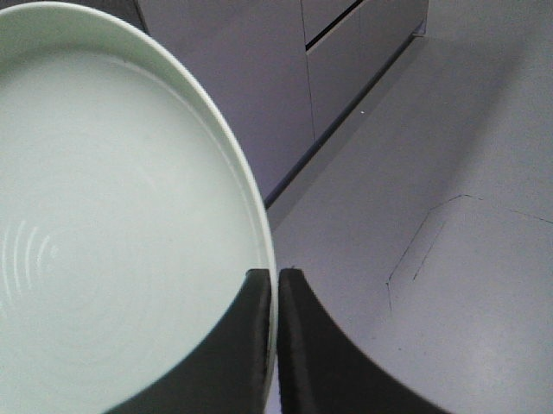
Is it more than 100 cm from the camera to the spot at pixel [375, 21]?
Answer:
yes
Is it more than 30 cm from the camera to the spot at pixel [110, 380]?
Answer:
no
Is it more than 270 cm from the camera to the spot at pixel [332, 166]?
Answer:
no
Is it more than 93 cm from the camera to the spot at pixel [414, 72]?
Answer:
yes
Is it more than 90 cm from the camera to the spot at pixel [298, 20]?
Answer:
yes
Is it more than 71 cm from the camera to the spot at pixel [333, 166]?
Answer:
yes
